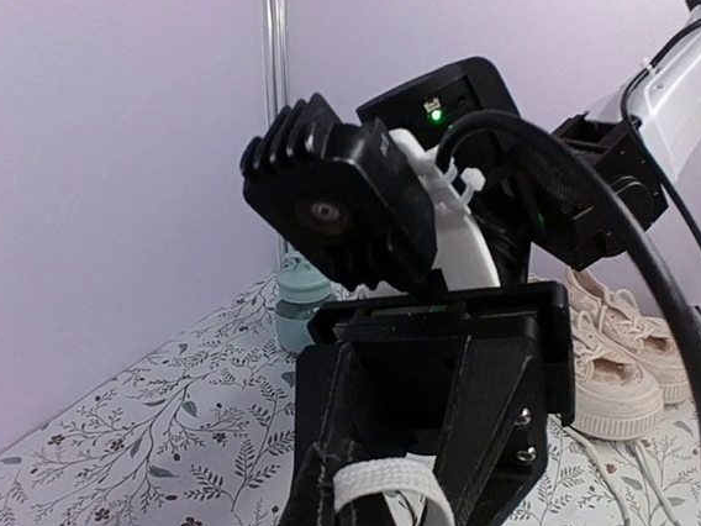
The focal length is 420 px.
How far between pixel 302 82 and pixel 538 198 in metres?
0.599

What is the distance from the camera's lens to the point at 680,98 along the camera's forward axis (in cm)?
18.3

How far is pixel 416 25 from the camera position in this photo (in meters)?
0.582

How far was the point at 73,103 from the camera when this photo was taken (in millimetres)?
362

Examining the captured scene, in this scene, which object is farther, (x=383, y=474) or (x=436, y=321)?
(x=436, y=321)

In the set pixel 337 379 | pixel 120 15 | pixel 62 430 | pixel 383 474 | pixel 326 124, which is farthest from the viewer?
pixel 120 15

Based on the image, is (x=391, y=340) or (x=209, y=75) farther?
(x=209, y=75)

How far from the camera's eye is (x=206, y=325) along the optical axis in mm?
586

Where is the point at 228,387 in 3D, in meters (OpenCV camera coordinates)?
(-0.137, 0.141, 0.450)

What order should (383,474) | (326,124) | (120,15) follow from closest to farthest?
1. (383,474)
2. (326,124)
3. (120,15)

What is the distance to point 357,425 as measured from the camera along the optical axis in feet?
0.438

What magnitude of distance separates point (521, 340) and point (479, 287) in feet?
0.140

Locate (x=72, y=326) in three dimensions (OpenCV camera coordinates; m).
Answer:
(-0.311, 0.074, 0.398)

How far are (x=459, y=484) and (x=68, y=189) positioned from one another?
0.454m

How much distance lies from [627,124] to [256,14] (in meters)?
0.639

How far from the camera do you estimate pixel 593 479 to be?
0.290 meters

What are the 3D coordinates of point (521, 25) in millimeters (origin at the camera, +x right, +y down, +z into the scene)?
(257, -348, 520)

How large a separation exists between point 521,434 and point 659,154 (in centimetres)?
17.5

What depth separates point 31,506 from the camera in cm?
25.3

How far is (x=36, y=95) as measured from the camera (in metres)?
0.318

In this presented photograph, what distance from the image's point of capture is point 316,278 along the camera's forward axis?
485 millimetres

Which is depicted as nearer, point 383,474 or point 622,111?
point 383,474

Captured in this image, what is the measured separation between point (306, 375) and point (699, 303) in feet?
2.392
